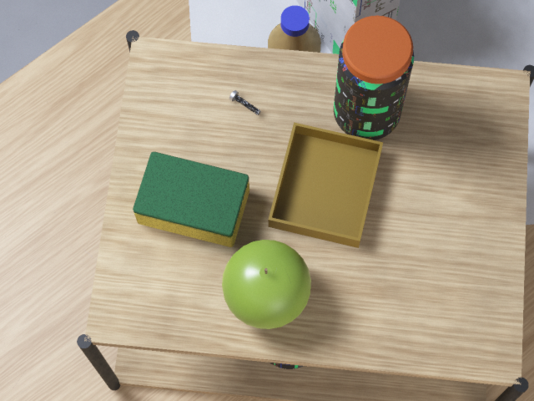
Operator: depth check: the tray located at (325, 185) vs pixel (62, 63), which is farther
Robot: pixel (62, 63)
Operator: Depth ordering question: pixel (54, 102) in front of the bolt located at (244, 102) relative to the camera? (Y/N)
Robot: N
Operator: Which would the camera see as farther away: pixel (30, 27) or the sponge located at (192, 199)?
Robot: pixel (30, 27)
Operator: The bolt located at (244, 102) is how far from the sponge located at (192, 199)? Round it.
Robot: 0.13 metres
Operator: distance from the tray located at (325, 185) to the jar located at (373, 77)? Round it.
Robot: 0.15 metres
